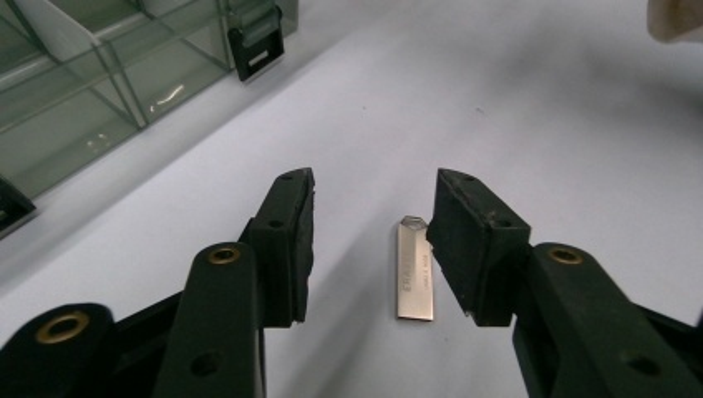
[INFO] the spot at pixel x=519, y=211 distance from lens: 15.4 centimeters
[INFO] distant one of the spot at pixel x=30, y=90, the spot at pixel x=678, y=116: the spot at pixel x=678, y=116
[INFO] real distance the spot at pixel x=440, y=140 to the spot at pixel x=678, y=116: 15.0 centimeters
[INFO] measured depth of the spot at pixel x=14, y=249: 11.8 centimeters
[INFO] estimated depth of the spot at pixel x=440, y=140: 16.8 centimeters
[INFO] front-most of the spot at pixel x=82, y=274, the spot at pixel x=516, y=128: the spot at pixel x=82, y=274
